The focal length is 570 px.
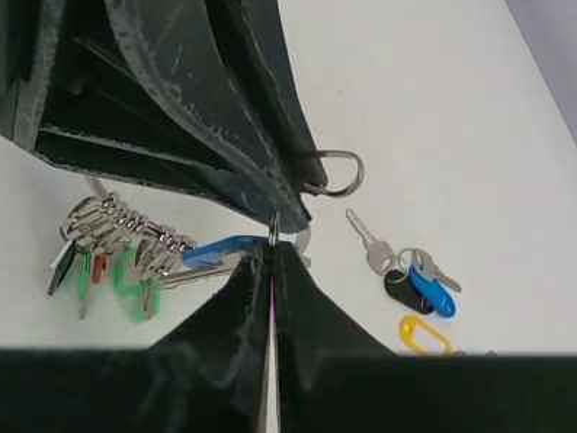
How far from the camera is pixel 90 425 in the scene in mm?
32

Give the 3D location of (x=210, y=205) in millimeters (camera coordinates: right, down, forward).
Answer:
(-49, -7, 349)

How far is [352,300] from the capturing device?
0.387 metres

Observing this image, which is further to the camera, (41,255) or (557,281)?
(557,281)

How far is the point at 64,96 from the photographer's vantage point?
0.128 metres

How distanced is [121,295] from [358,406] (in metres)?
0.288

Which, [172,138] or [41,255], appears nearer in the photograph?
[172,138]

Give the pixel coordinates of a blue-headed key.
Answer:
(220, 252)

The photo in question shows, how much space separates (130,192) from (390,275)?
0.193 m

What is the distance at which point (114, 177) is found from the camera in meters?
0.155

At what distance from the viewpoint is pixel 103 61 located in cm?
12.4

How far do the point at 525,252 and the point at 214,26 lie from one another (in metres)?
0.455

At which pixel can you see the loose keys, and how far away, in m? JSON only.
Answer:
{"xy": [420, 288], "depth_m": 0.416}

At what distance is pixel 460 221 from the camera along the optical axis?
0.470m

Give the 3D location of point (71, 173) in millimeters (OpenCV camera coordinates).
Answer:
(-119, -24, 308)

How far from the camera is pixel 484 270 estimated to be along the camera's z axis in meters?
0.468

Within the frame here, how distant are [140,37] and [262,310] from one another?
0.049 metres

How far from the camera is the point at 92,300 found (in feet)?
0.967

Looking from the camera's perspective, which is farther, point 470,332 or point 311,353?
point 470,332
